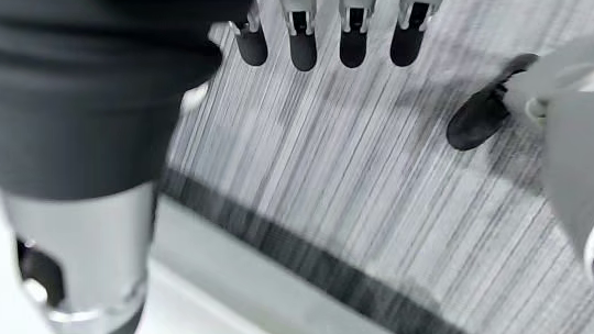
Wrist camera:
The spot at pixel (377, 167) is 0.0 centimetres above the work surface.
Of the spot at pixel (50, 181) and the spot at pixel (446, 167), the spot at pixel (446, 167) is lower.
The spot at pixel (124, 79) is 57.8 centimetres above the work surface.
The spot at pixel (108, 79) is 58.0 centimetres above the work surface.
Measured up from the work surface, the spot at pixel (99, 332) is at 56.0 centimetres.
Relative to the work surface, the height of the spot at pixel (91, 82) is 58.1 centimetres.
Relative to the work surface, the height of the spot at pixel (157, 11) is 57.6 centimetres.
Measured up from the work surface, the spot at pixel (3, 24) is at 58.7 centimetres.
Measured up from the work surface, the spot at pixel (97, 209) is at 57.5 centimetres.
